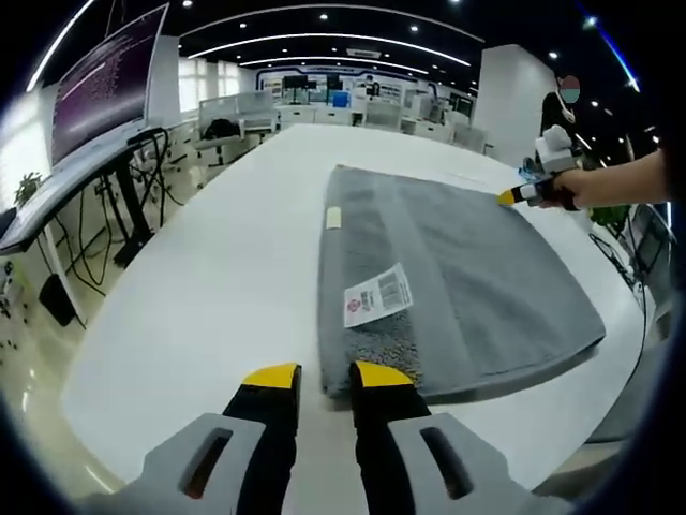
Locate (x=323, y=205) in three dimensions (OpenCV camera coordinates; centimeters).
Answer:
(-1.6, -6.9, 27.9)

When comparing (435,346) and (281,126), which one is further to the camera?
(281,126)

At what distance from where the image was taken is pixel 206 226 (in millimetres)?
228

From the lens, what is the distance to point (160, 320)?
0.436ft

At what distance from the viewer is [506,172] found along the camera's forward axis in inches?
28.24

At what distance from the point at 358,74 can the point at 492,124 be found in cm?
377.0

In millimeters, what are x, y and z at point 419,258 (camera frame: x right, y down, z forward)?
(79, -3, 205)

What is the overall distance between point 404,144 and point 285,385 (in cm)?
80.9

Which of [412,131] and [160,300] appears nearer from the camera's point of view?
[160,300]

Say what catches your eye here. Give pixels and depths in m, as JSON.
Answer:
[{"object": "paper tag", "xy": [377, 297], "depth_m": 0.146}]

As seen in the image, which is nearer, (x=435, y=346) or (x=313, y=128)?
(x=435, y=346)

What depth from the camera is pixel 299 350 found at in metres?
0.13

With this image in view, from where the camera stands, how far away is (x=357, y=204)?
0.28m

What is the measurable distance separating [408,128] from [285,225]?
2.78m

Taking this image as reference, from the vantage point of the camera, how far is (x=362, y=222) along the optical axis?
0.24m

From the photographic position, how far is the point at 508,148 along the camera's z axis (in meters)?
2.20

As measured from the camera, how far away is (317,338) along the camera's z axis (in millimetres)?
141

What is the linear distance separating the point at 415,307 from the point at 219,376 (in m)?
0.14
